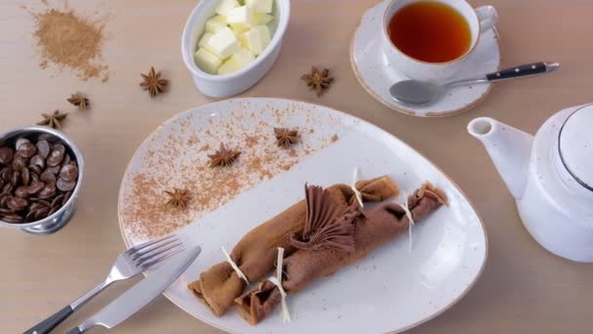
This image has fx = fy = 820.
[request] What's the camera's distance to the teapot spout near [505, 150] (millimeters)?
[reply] 599 millimeters.
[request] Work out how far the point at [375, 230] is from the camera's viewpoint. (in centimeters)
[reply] 62.2 centimeters.
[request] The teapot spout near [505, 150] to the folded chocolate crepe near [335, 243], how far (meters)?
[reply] 0.142 meters.
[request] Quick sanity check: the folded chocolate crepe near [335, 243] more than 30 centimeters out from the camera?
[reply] Yep.
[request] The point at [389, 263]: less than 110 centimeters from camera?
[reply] Yep.
